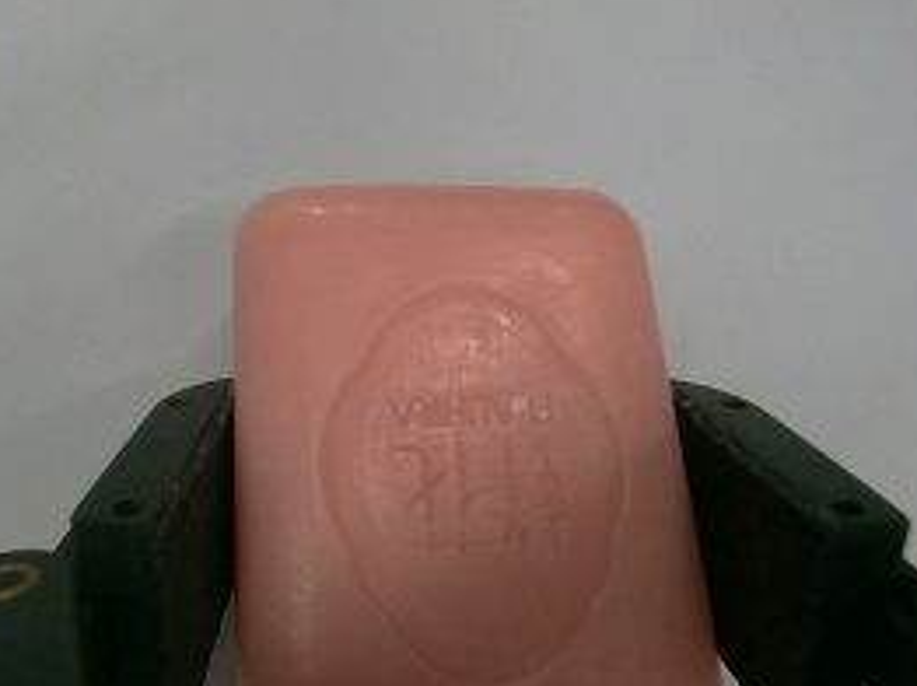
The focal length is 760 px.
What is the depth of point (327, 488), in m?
0.08
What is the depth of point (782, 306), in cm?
12.6
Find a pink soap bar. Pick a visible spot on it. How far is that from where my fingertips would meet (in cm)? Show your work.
Where the fingertips would meet: pixel (432, 442), depth: about 11.4 cm
Pink soap bar: pixel (477, 659), depth: about 7.4 cm
Ahead = object depth - fingertip depth = 7.4 - 11.4 = -4.0 cm
Right of the fingertips: about 0.1 cm
Down from the fingertips: about 1.9 cm
Distance = sqrt(ahead^2 + right^2 + down^2) = sqrt((-4.0)^2 + 0.1^2 + 1.9^2) = 4.4 cm
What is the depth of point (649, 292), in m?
0.09
